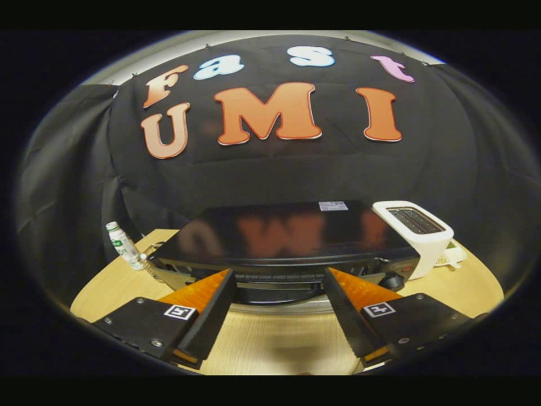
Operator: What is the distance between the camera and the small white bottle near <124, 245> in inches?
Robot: 19 inches.
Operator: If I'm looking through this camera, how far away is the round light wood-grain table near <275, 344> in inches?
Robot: 9 inches.
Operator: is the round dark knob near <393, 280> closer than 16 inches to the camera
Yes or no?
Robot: Yes.
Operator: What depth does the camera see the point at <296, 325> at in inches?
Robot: 11 inches.
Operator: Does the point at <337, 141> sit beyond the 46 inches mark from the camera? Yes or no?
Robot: No.
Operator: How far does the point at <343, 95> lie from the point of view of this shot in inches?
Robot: 21 inches.
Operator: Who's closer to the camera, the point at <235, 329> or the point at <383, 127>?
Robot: The point at <235, 329>.
